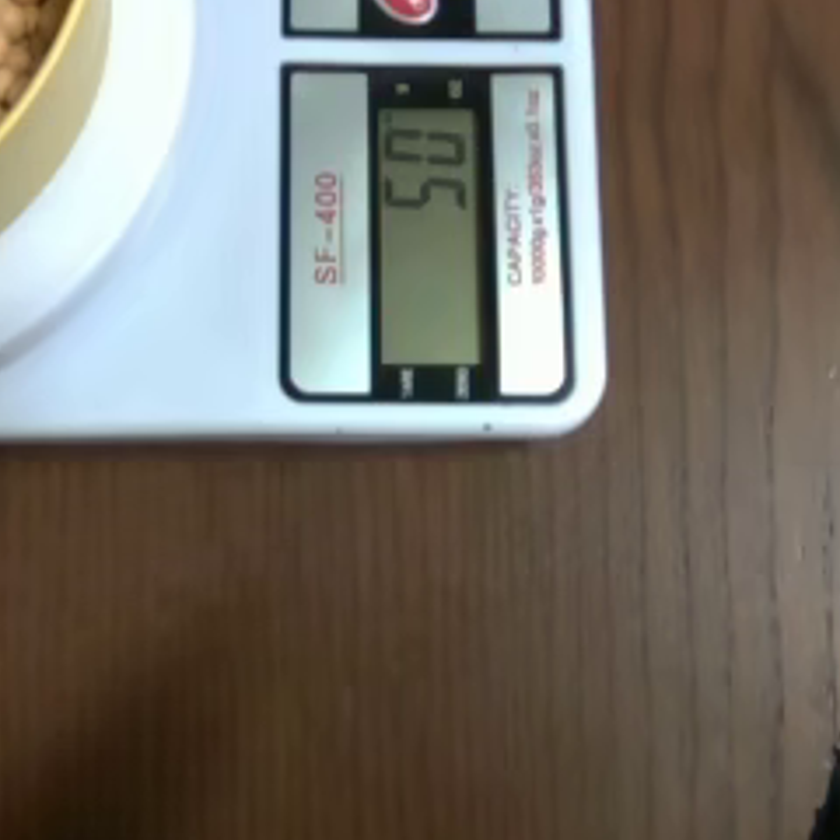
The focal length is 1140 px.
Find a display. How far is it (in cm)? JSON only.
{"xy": [432, 155], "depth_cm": 22.0}
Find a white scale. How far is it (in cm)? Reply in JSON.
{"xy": [292, 267], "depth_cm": 21.6}
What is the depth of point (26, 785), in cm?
21.9
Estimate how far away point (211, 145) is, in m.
0.22
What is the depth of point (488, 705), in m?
0.21
